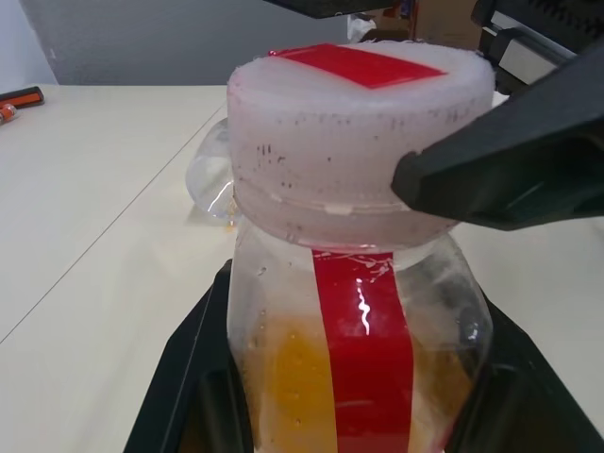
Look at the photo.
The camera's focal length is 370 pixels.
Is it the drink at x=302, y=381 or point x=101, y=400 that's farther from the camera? Point x=101, y=400
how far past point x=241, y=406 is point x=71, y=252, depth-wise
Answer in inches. Around 8.4 in
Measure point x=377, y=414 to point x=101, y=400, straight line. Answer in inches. Around 6.8 in
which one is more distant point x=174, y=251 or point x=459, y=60 Point x=174, y=251
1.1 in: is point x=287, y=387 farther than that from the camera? Yep
